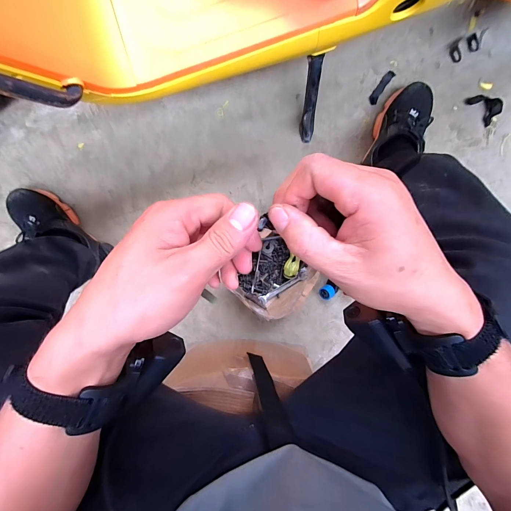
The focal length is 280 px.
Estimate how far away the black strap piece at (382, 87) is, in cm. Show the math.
Endpoints: (392, 71), (370, 104)
True span ~ 9.2 cm
Apparent span = sqrt((392 - 370)**2 + (104 - 71)**2) = 40 px
Depth = focal length * true span / apparent span = 280 * 9.2 / 40 = 64.4 cm
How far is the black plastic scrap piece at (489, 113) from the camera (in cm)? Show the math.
Endpoints: (465, 98), (489, 126)
True span ~ 8.2 cm
Apparent span = sqrt((489 - 465)**2 + (126 - 98)**2) = 37 px
Depth = focal length * true span / apparent span = 280 * 8.2 / 37 = 62.1 cm
